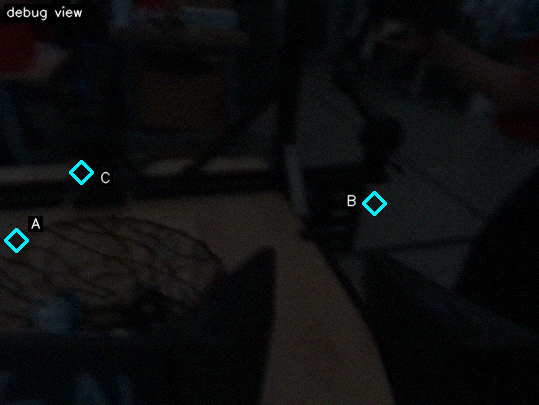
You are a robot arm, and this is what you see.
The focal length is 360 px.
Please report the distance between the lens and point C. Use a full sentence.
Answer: The estimated depth of point C from the camera is 27.6 inches.
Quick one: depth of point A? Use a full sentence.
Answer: By my estimate, point A is 23.9 inches from the camera.
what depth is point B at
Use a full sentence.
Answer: The estimated depth of point B from the camera is 103.3 inches.
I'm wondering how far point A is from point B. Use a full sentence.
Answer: A string stretched from point B to point A would measure 92.0 inches.
